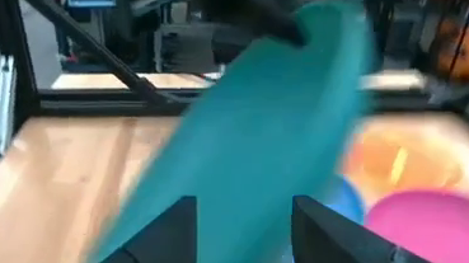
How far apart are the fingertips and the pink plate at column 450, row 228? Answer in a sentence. That's about 440 millimetres.
